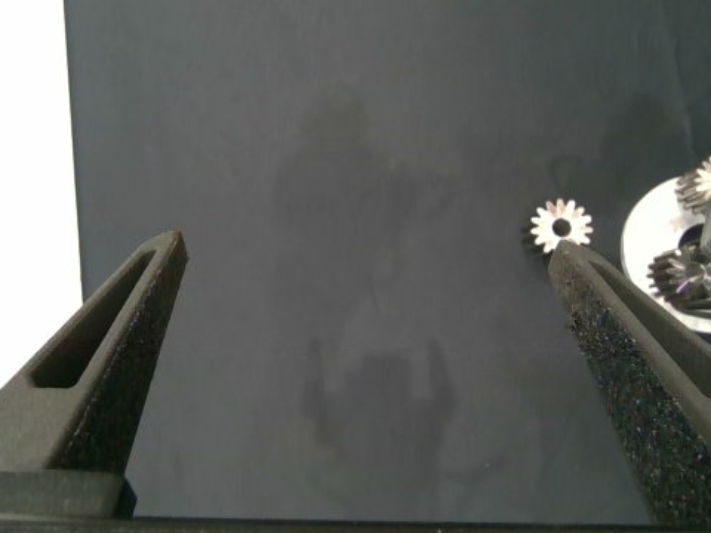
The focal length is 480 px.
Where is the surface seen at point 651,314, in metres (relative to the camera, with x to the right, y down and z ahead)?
(0.060, 0.010, 0.101)

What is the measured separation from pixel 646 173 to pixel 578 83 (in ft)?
0.345

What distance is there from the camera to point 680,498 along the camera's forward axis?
0.081 m

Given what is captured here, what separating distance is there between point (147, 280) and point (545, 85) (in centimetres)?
46.5

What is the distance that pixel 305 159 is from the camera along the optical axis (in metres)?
0.469

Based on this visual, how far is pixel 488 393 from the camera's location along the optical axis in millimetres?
431

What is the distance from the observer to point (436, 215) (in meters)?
0.455

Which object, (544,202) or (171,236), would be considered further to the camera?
(544,202)

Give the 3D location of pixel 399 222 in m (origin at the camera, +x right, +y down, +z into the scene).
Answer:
(0.040, -0.041, 0.456)

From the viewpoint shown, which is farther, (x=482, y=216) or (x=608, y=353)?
(x=482, y=216)

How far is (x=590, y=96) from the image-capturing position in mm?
463

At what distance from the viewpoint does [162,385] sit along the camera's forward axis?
447 mm

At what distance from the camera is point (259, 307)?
17.79 inches

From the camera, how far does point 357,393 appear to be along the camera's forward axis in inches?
17.20

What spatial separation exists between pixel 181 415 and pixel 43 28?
44.4cm

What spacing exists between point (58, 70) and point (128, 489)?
1.880 feet

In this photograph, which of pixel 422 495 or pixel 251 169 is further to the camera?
pixel 251 169

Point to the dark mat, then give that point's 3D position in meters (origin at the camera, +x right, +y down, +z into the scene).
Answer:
(345, 221), at (-0.010, -0.043, 0.458)
